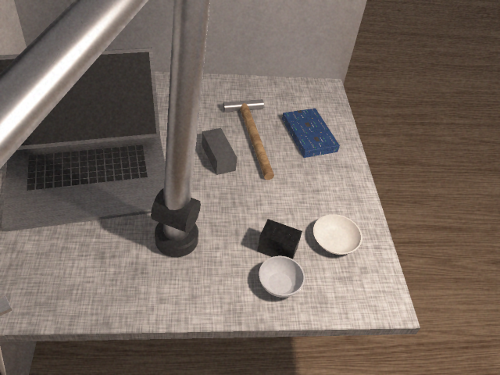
Input: If you measured straight from the spot at pixel x=23, y=91 to the spot at pixel x=285, y=172 with a ruler, what would you get?
A. 85 cm
B. 30 cm
C. 51 cm
Output: A. 85 cm
Input: Relative to the camera, is the spot at pixel x=183, y=49 nearer than the laptop at x=91, y=148?
A. No
B. Yes
Output: B. Yes
Input: Along the viewing direction, how far away is the block at x=219, y=151?
A. 71 cm
B. 202 cm
C. 120 cm
Output: C. 120 cm
